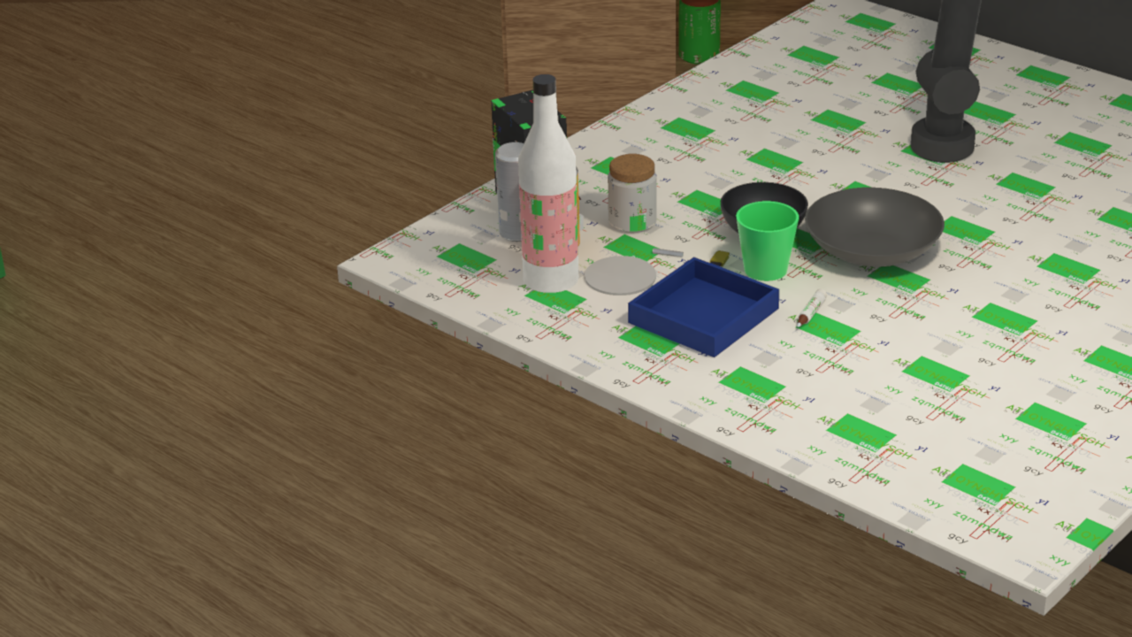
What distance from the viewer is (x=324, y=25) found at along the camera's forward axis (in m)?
5.880

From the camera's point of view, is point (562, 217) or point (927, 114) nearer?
point (562, 217)

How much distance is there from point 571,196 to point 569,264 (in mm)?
101

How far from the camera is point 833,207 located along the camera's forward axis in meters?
2.985

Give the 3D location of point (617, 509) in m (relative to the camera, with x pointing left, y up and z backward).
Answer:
(-0.098, -0.360, -3.997)

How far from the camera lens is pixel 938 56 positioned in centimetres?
308.6

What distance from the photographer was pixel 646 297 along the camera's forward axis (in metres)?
2.803

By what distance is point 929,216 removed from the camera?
116.07 inches

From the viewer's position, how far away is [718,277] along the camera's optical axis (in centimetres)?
285.5

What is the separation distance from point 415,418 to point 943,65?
156.2 cm

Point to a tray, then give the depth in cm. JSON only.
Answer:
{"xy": [703, 306], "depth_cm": 282.1}

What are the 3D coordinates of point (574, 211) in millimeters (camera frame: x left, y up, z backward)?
(-11, 142, -2825)

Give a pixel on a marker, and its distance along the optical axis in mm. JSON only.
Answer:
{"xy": [812, 306], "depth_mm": 2792}

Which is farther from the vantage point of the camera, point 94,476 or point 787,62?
point 94,476

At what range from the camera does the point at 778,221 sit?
289.5cm

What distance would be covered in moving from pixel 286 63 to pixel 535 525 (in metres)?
2.140

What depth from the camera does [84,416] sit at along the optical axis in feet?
14.110

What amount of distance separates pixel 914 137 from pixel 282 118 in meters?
2.578

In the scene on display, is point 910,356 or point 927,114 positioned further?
point 927,114
